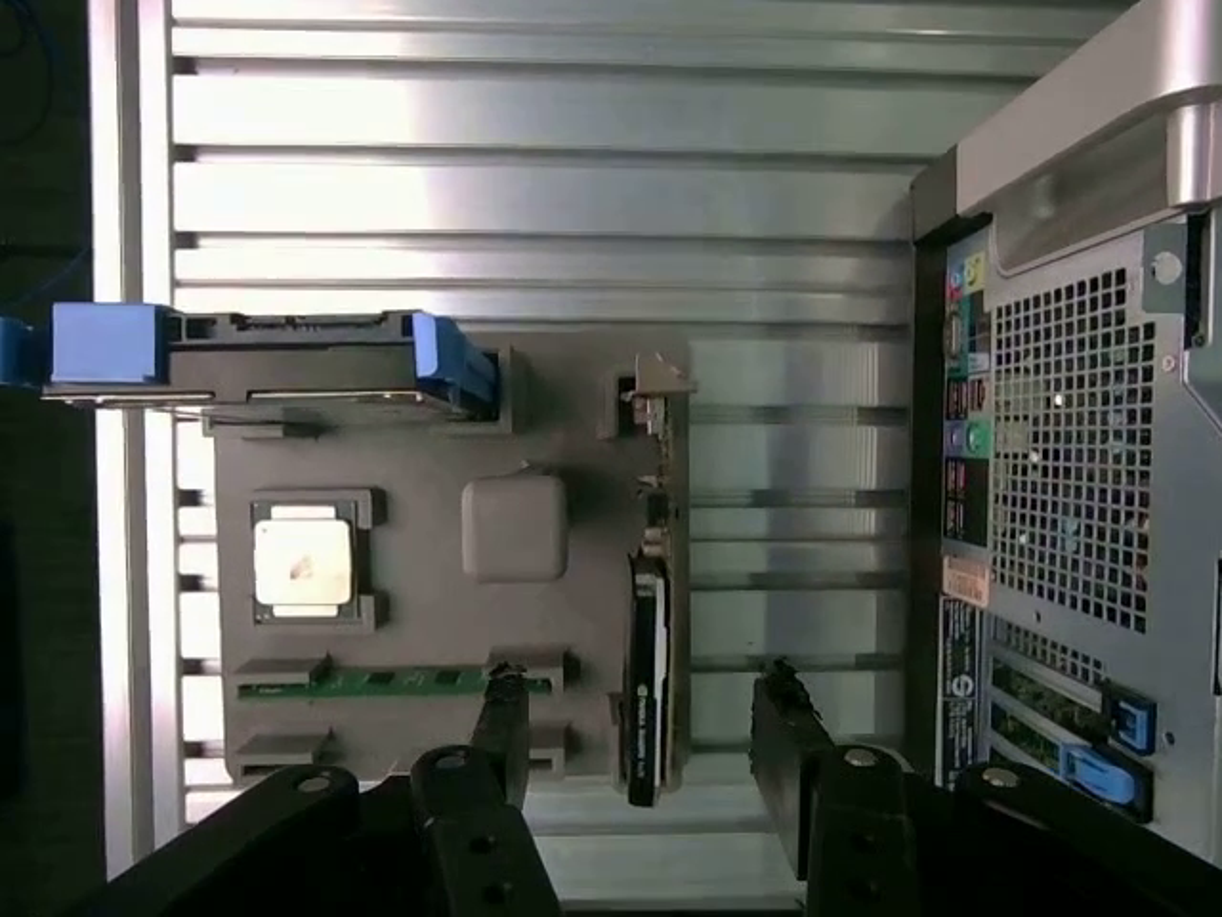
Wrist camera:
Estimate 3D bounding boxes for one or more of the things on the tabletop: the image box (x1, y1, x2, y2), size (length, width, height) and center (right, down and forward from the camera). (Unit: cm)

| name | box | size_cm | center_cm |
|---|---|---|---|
| gray motherboard fixture | [40, 304, 693, 806] | [20.5, 20.2, 16.1] | [-7.3, 4.4, 27.4] |

